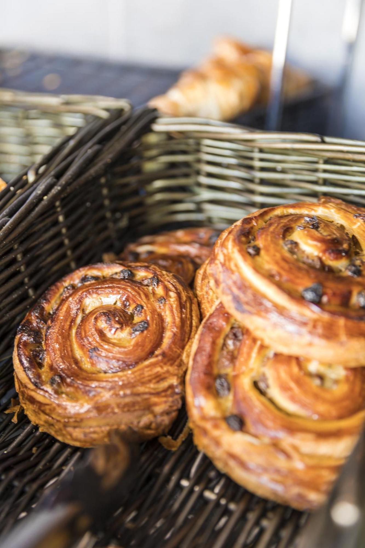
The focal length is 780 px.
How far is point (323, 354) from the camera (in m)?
0.38
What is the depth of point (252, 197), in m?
0.50
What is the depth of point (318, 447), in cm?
37.3
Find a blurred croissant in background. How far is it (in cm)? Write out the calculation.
Location: (226, 83)
Opposite edges: (148, 103), (301, 71)
Size in pixels = √((301 - 148)² + (103 - 71)²) = 156 px
Actual size ≈ 14.5 cm
Depth = focal length · actual size / size in pixels = 780 · 14.5 / 156 = 72.5 cm
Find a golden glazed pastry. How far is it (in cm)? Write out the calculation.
Location: (107, 353)
Opposite edges: (38, 423), (177, 279)
Size in pixels = √((177 - 38)² + (423 - 279)²) = 200 px
Actual size ≈ 10.7 cm
Depth = focal length · actual size / size in pixels = 780 · 10.7 / 200 = 41.7 cm
